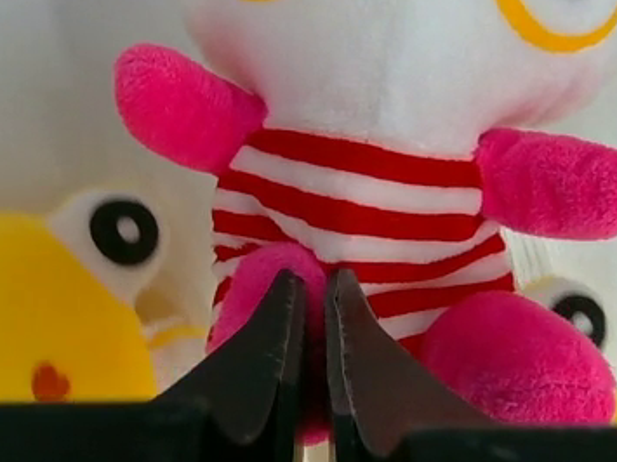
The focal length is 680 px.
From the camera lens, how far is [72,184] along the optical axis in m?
0.257

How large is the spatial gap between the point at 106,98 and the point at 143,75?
0.371 feet

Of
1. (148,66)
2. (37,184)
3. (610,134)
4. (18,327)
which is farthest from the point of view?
(610,134)

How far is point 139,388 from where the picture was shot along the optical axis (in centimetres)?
21.4

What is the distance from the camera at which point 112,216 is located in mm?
222

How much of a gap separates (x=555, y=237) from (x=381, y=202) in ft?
0.139

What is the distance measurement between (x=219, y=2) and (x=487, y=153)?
0.220ft

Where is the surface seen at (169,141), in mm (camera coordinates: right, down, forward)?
(-32, -21, 157)

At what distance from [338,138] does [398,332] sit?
1.68 inches

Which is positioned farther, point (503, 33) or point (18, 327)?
point (18, 327)

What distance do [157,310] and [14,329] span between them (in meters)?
0.064

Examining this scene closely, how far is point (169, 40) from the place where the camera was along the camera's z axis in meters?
0.257

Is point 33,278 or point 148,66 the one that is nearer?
point 148,66

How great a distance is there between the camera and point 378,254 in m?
0.142

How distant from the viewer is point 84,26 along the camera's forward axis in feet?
0.825

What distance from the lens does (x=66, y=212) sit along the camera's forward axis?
0.218 meters

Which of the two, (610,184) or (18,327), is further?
(18,327)

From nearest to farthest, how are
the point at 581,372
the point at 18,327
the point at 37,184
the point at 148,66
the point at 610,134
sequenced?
the point at 581,372, the point at 148,66, the point at 18,327, the point at 37,184, the point at 610,134

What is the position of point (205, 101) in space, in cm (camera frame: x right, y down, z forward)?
(-2.3, -2.9, 15.2)

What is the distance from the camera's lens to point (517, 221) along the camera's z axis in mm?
151

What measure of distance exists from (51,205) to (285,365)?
0.191 metres

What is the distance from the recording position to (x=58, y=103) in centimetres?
25.3

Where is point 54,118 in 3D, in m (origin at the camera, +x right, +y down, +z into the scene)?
(-0.095, -0.042, 0.253)
